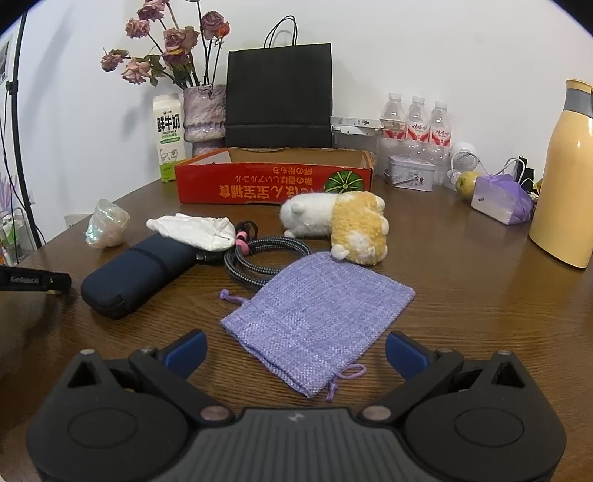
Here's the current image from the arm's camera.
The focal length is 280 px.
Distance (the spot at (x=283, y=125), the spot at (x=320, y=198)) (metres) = 0.360
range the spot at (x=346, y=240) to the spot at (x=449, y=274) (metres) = 0.119
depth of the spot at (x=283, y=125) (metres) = 0.563
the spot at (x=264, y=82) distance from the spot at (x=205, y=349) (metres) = 0.605
